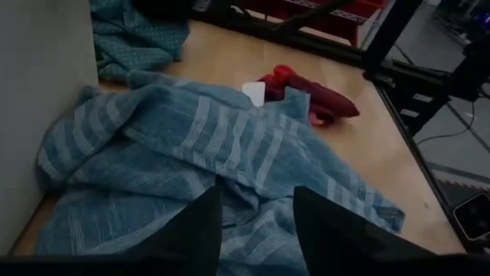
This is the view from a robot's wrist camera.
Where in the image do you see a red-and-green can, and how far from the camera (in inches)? No red-and-green can in view, so I can't say.
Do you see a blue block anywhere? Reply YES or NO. NO.
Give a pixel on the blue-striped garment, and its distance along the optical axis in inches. <215, 150>, 6.7 inches
